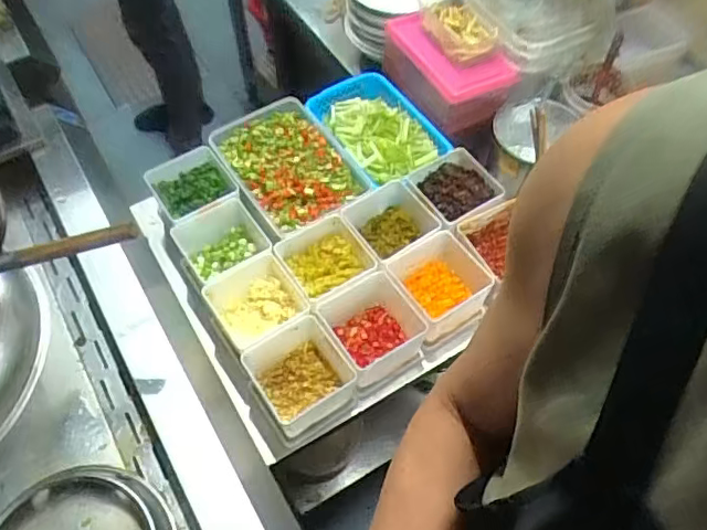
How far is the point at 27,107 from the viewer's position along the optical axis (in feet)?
3.16

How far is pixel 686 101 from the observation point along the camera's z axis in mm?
268

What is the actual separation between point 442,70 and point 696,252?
770 millimetres

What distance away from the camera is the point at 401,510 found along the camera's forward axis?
0.49m

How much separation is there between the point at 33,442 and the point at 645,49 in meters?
1.12

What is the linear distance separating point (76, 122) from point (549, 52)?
2.531 feet

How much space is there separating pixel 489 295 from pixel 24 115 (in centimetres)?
75.0

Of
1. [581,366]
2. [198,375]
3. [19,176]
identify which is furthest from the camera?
[19,176]

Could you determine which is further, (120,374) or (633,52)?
(633,52)

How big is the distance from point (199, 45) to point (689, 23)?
1.15 metres

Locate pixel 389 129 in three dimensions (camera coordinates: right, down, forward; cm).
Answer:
(6.0, -22.6, 103.1)

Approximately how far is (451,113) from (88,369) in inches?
25.79

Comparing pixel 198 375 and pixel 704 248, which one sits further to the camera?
pixel 198 375

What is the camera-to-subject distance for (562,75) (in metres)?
1.02

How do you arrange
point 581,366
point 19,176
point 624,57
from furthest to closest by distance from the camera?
point 624,57
point 19,176
point 581,366

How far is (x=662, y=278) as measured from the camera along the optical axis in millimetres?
260

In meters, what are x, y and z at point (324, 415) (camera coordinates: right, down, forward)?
(-0.038, 0.197, 0.809)

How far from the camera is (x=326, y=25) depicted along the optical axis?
119.3cm

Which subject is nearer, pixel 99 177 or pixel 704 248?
pixel 704 248

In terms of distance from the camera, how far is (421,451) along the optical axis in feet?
1.63

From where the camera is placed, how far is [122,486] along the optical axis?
0.76m

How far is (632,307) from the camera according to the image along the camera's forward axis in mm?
273

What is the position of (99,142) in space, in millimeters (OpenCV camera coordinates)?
(-873, -420, 2131)
